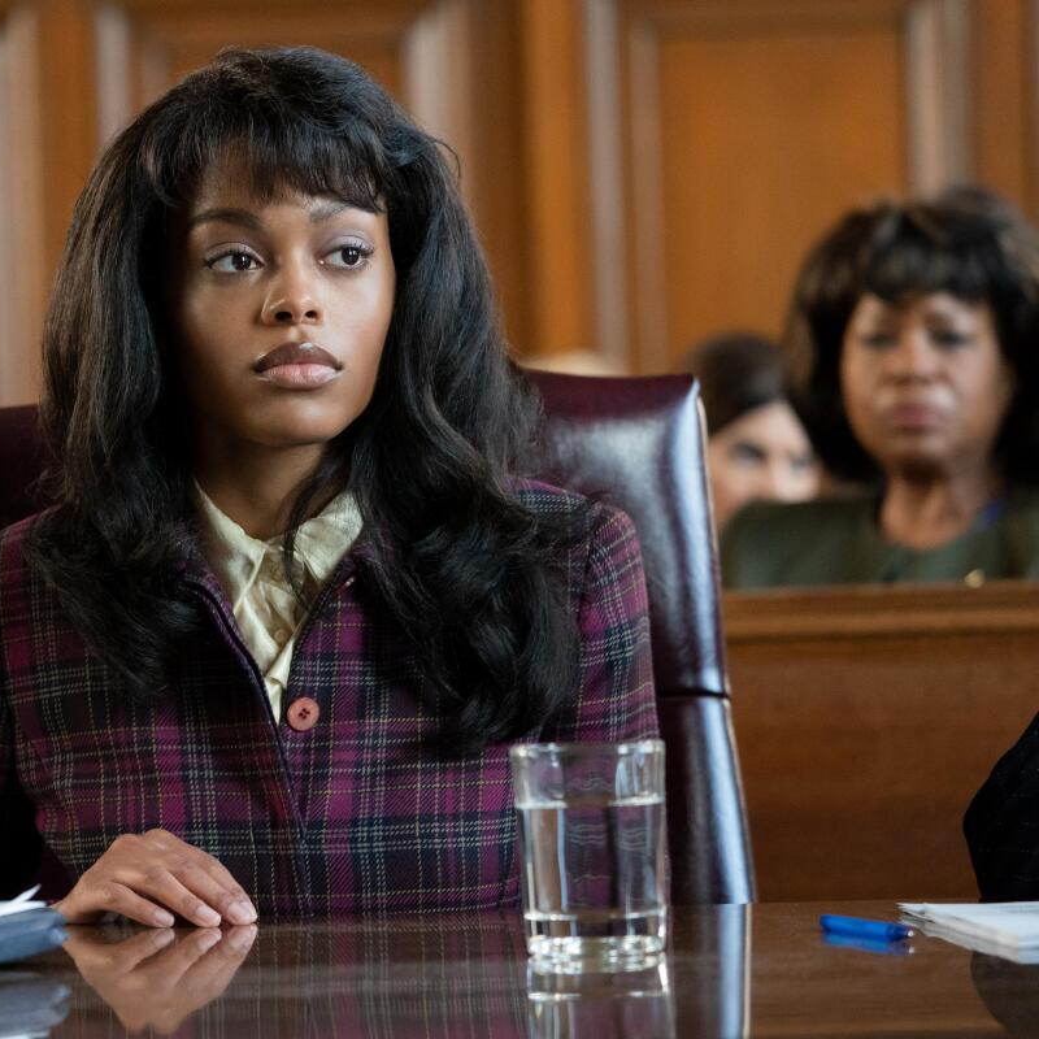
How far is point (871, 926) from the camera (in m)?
3.00
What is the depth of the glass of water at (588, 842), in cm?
296.2
